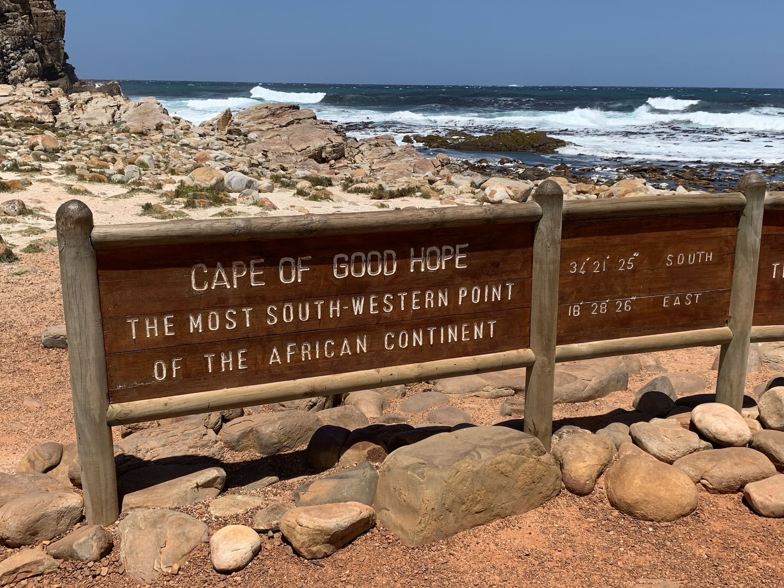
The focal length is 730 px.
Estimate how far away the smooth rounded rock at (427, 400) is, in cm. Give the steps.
Edge pixels: (400, 409), (446, 395)
Physical size ≈ 38.0 cm
Size in pixels = √((446 − 400)² + (409 − 395)²) = 48 px
Distance = focal length × physical size ÷ size in pixels = 730 × 38.0 ÷ 48 = 577.9 cm
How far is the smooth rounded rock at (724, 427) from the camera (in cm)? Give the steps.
Edge pixels: (694, 407), (747, 443)
Physical size ≈ 37.1 cm
Size in pixels = √((747 − 694)² + (443 − 407)²) = 64 px
Distance = focal length × physical size ÷ size in pixels = 730 × 37.1 ÷ 64 = 423.2 cm
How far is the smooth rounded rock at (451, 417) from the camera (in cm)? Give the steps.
Edge pixels: (427, 414), (471, 421)
Physical size ≈ 32.2 cm
Size in pixels = √((471 − 427)² + (421 − 414)²) = 45 px
Distance = focal length × physical size ÷ size in pixels = 730 × 32.2 ÷ 45 = 522.4 cm
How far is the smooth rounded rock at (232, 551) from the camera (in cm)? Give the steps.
Edge pixels: (209, 547), (260, 547)
Physical size ≈ 22.9 cm
Size in pixels = 260 − 209 = 51 px
Distance = focal length × physical size ÷ size in pixels = 730 × 22.9 ÷ 51 = 327.8 cm
